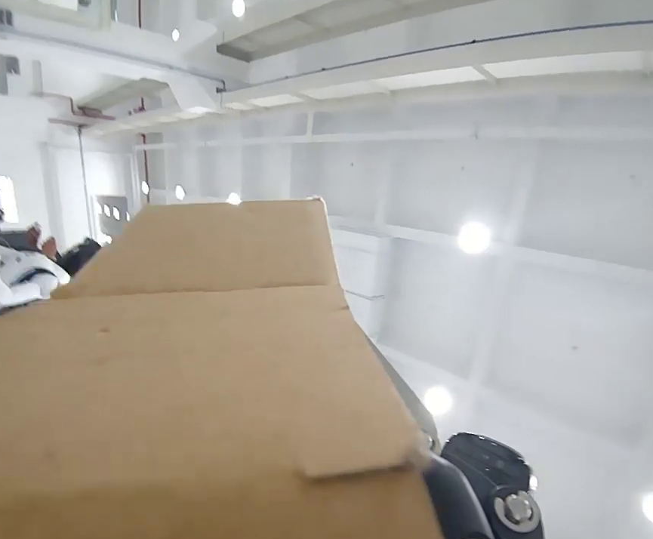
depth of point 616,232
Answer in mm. 3455 mm
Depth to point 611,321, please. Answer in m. 3.495 m
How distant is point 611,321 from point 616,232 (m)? 0.890 m
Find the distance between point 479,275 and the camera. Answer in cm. 456.7 cm
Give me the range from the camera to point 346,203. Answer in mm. 5810 mm
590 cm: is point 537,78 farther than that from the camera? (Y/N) N
